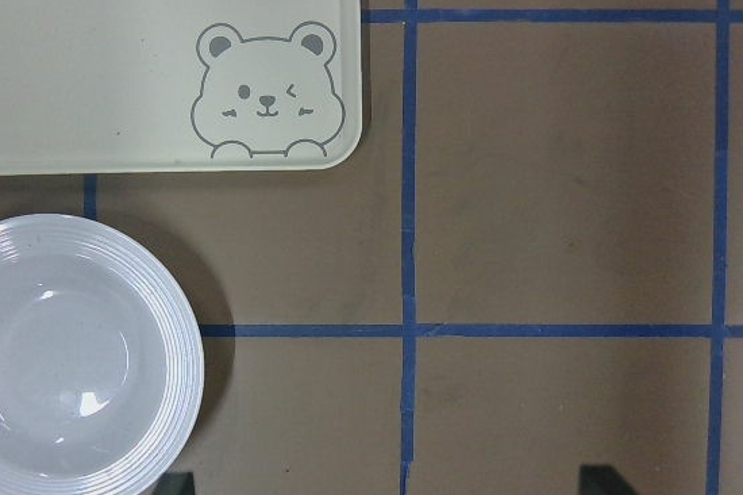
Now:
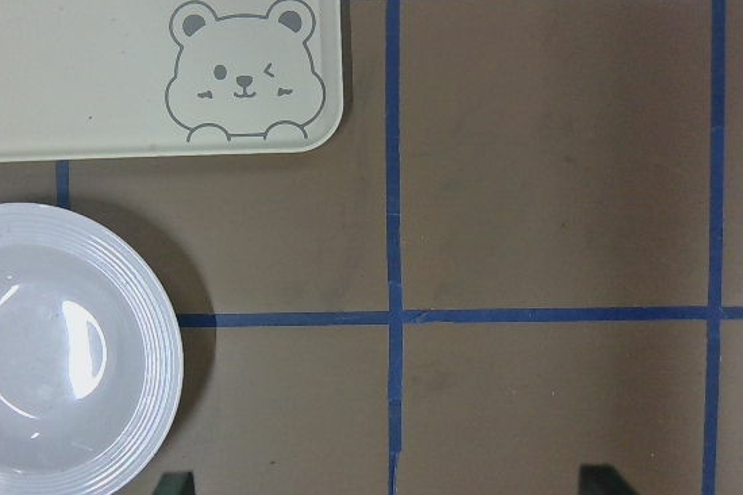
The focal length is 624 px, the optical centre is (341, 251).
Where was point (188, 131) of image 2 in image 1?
[212, 148]
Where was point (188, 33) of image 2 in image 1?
[214, 54]
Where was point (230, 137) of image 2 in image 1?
[252, 154]
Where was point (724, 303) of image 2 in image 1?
[728, 322]
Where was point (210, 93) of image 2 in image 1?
[234, 112]
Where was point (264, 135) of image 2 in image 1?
[285, 153]
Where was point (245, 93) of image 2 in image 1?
[267, 113]
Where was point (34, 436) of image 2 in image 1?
[58, 441]
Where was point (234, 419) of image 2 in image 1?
[250, 427]
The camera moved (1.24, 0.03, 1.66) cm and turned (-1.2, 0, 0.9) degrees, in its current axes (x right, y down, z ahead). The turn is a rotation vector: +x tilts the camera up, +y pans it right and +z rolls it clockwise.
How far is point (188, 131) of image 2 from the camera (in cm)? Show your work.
Match in image 1: (212, 148)
Lens distortion: small
Corrected for the turn = (212, 148) rotated by (1.2, 0, -0.9) degrees = (210, 137)
Shift in x = 210 - 188 = 22 px
Pixels from centre = 210 - 341 = -131 px
Depth = (focal length · move right - pixels from centre · move ahead) / shift = (624 · 1.24 - (-131) · 1.66) / 22 = (773.76 - (-217.46)) / 22 = 991.22 / 22 = 45.1 cm
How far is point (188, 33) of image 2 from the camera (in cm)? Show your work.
Match in image 1: (214, 54)
Lens distortion: small
Corrected for the turn = (214, 54) rotated by (1.2, 0, -0.9) degrees = (210, 42)
Shift in x = 210 - 188 = 22 px
Pixels from centre = 210 - 341 = -131 px
Depth = (focal length · move right - pixels from centre · move ahead) / shift = (624 · 1.24 - (-131) · 1.66) / 22 = (773.76 - (-217.46)) / 22 = 991.22 / 22 = 45.1 cm
